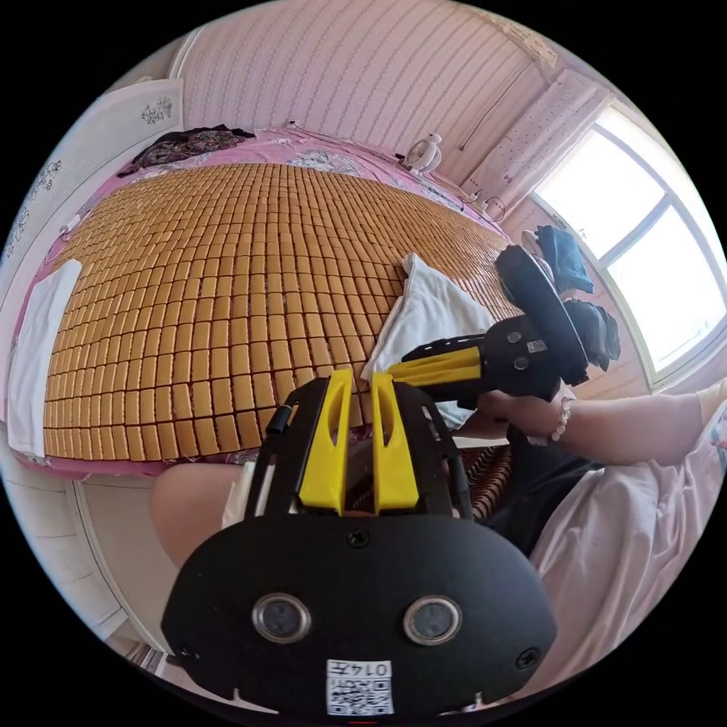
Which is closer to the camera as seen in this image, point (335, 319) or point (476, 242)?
point (335, 319)

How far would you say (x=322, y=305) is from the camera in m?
0.405

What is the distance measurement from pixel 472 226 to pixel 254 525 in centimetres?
167.7

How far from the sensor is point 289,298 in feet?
1.255

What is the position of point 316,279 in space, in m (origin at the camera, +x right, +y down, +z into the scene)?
(-0.108, -0.200, 0.427)

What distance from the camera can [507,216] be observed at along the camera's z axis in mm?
1877

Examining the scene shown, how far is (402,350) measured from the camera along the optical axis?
1.371 feet

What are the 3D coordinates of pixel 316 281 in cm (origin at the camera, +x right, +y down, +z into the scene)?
(-10.5, -19.3, 42.5)

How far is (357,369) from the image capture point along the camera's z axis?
0.375 metres

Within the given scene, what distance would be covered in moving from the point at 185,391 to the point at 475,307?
0.709 meters

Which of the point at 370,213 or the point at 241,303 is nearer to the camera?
the point at 241,303

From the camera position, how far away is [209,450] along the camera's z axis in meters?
0.247

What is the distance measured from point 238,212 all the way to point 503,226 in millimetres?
2933

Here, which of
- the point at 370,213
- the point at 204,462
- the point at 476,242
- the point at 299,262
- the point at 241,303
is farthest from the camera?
the point at 476,242

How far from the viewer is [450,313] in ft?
1.773

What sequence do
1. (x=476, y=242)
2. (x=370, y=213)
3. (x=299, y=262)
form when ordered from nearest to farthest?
1. (x=299, y=262)
2. (x=370, y=213)
3. (x=476, y=242)

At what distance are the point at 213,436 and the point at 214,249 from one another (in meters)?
0.404

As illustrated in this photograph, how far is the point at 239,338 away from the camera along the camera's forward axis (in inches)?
12.58

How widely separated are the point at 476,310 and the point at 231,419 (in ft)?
2.132

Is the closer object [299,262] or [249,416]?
[249,416]

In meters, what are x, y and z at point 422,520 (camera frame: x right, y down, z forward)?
(0.016, 0.041, 0.050)

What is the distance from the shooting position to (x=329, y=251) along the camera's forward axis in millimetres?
478

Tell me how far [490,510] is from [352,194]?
1.128 metres
